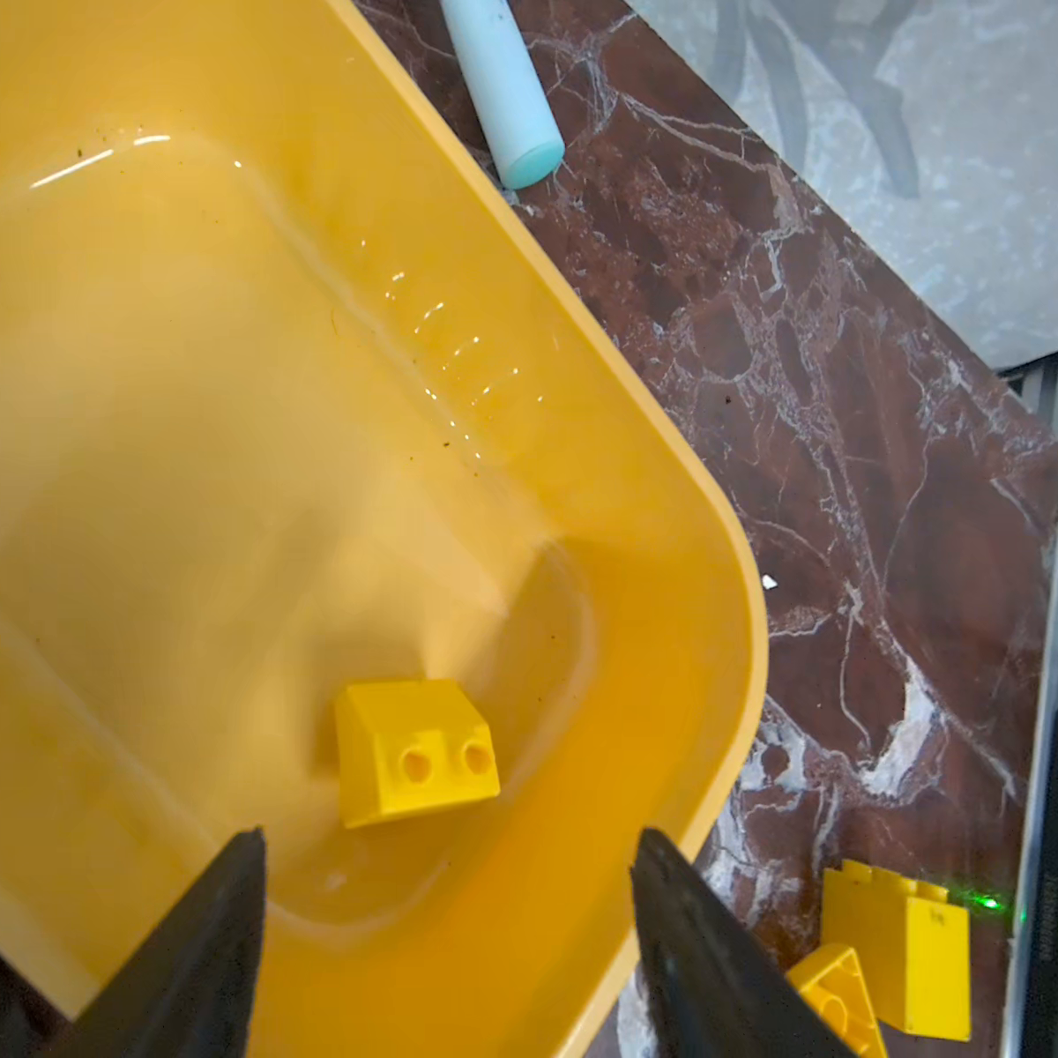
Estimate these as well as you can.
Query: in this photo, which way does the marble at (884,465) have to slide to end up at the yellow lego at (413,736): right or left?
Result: Left
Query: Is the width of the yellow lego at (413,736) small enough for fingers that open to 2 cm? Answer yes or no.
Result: No
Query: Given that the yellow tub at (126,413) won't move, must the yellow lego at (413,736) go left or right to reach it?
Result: Left
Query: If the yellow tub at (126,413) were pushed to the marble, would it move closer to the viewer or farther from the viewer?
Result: Farther
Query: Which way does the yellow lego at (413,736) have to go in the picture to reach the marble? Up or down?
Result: Up
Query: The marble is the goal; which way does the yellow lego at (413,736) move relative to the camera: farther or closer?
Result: Farther
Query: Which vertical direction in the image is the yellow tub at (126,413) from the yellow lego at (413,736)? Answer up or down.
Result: Up
